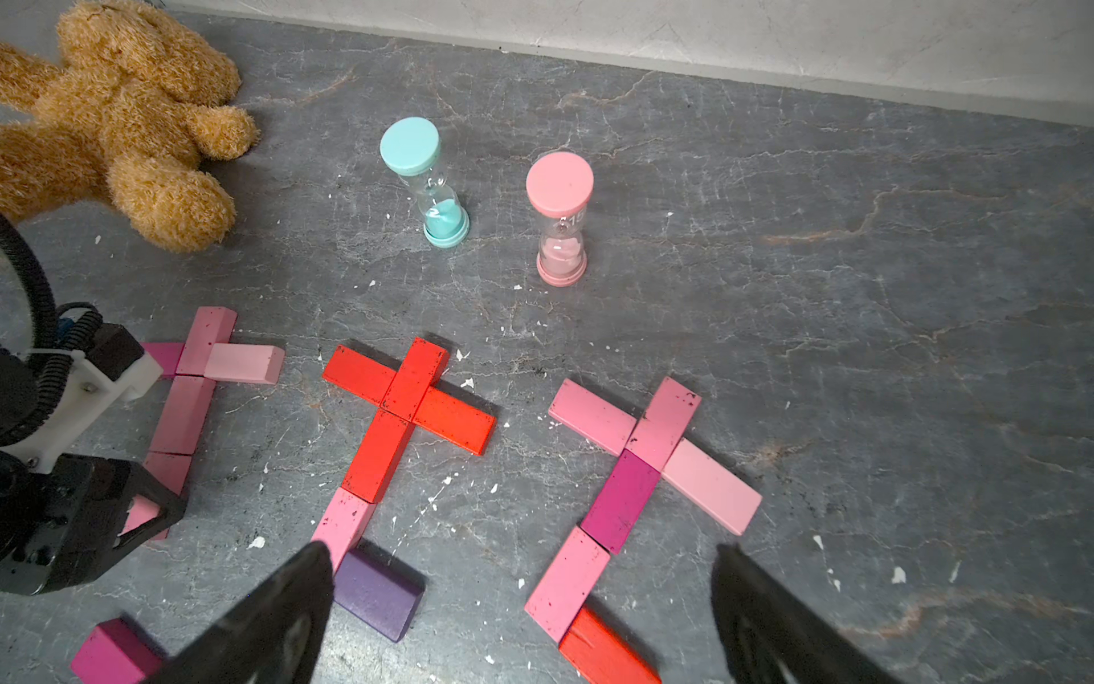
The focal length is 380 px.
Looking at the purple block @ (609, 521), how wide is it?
1.1 inches
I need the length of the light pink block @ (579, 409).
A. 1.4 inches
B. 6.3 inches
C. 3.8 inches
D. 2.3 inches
D
